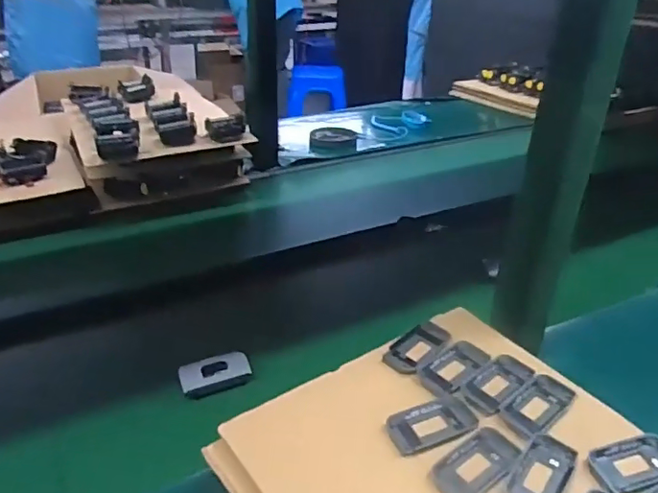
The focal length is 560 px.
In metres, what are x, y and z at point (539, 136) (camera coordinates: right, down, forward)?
(0.193, -0.100, 0.512)

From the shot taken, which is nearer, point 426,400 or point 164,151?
point 426,400

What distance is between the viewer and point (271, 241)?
119.1cm

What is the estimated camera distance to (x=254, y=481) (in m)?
0.423

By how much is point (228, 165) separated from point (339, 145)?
32.8 centimetres

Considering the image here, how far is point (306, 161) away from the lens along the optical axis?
1.165 meters

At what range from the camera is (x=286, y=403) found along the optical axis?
0.492m

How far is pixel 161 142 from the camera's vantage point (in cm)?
98.2

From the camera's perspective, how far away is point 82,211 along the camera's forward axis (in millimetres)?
1042

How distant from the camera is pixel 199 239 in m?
1.079

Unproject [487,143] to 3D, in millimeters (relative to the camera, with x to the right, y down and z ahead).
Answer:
(331, -215, 1166)

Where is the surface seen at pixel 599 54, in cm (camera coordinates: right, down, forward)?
(22.0, -15.6, 45.4)

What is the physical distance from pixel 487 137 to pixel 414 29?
1676 millimetres

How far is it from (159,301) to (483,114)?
4.168 feet

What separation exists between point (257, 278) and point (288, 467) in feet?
1.395

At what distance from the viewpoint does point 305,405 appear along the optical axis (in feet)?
1.604

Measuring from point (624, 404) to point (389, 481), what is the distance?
1.100 feet

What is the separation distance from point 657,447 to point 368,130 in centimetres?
104.2

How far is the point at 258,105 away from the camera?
3.537 ft

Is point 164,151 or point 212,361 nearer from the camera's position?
point 212,361

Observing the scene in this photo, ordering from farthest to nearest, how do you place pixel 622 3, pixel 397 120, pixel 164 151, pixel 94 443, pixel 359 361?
1. pixel 397 120
2. pixel 164 151
3. pixel 94 443
4. pixel 359 361
5. pixel 622 3

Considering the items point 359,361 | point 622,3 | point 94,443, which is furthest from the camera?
point 94,443
